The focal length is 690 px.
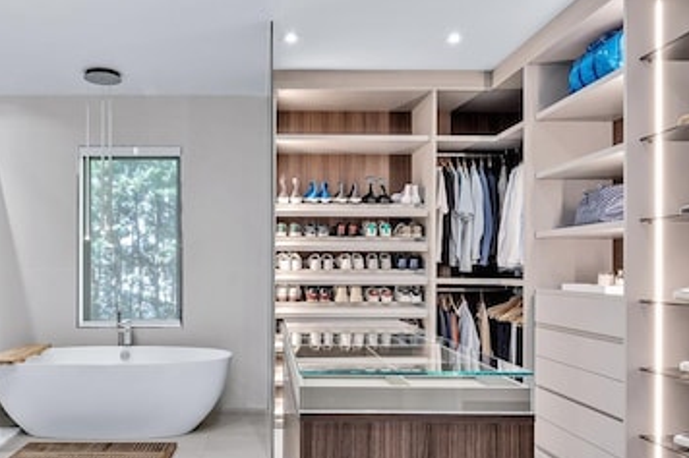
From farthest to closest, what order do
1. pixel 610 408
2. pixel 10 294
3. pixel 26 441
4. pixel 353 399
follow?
pixel 10 294, pixel 26 441, pixel 610 408, pixel 353 399

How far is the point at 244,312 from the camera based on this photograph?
5.43 meters

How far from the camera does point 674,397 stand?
125 inches

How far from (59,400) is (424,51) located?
3243mm

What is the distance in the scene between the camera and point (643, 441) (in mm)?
3203

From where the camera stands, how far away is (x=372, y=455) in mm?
1698

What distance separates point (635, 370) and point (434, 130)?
2298mm

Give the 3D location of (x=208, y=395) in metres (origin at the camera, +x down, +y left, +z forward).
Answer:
(1.14, 0.94, 4.62)

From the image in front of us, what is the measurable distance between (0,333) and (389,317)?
3.06 metres

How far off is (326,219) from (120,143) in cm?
177

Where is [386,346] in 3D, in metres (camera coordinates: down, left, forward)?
(0.38, -0.13, 2.20)

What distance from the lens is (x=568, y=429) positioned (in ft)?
12.5

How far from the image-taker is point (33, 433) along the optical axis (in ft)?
14.5

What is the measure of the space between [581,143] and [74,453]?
11.8 ft

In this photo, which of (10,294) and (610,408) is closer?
(610,408)

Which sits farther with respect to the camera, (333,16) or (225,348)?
(225,348)

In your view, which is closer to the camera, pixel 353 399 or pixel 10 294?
pixel 353 399

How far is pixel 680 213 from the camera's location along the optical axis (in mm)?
3050

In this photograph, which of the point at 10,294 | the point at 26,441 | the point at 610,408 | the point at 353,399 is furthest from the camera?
the point at 10,294

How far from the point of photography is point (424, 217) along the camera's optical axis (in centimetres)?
513

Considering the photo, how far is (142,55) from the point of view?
14.5 ft

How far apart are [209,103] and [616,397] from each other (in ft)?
12.1

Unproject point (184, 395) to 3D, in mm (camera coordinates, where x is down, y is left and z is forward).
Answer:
(1113, 1067, 4486)
